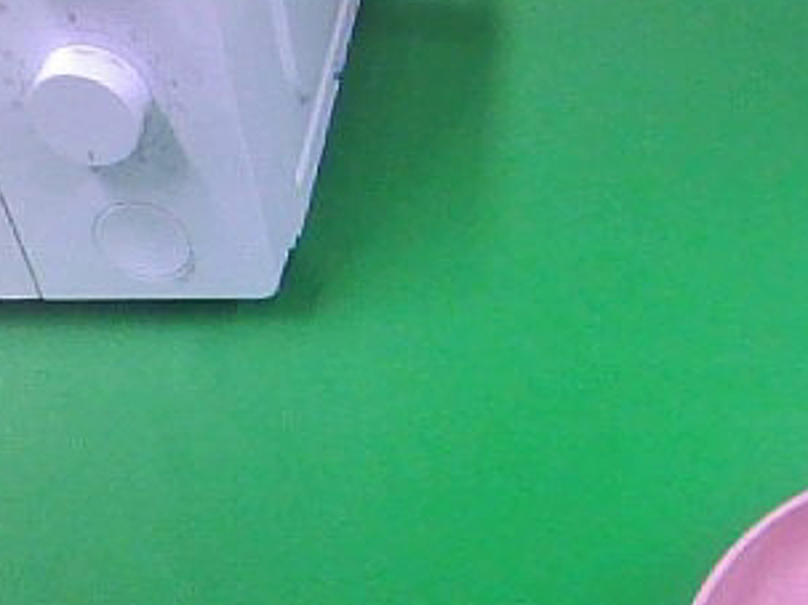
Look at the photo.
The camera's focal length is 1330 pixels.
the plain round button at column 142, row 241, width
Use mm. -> approximately 34 millimetres
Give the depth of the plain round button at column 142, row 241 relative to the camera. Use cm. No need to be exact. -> approximately 49 centimetres
